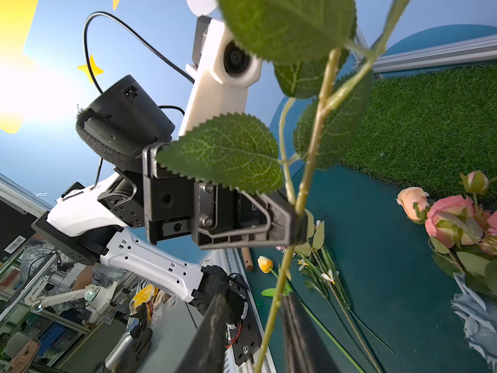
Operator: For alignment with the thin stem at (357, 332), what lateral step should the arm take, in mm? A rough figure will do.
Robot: right: 167 mm
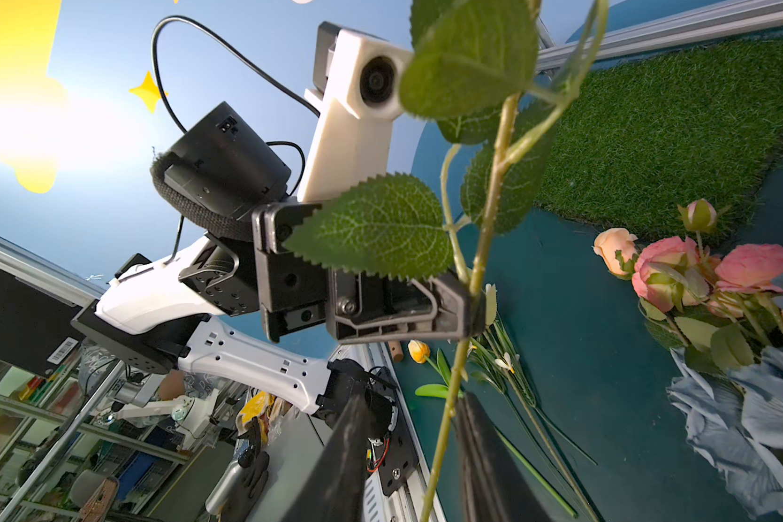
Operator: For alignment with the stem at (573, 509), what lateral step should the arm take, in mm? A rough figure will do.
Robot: right: 162 mm
